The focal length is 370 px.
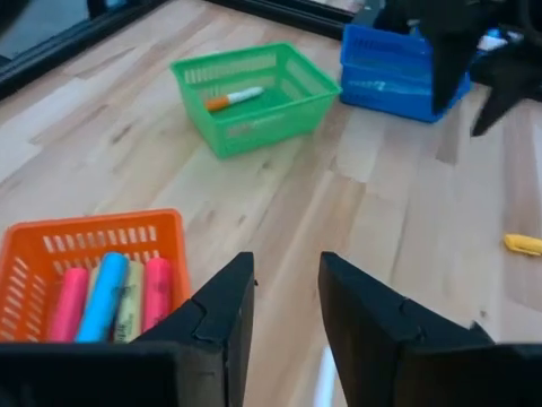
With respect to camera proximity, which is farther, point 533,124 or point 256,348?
point 533,124

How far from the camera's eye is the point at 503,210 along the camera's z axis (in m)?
0.383

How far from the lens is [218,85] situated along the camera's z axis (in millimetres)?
422

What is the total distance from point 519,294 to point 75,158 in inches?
16.73

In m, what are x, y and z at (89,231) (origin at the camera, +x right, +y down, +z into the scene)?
(-0.125, 0.019, 0.246)

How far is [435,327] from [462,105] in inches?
20.48

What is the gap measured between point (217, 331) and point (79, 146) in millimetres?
364

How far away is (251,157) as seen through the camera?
0.385 metres

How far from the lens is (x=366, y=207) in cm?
36.1

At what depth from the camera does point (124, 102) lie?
0.419 m

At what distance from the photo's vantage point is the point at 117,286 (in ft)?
0.793

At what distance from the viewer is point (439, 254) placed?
0.335 metres

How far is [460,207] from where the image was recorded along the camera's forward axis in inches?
14.86

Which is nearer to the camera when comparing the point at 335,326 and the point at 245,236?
the point at 335,326

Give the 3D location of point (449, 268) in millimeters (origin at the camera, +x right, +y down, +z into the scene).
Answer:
(157, 57, 327)

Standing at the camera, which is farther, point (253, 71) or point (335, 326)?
point (253, 71)

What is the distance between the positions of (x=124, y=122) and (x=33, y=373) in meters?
0.400
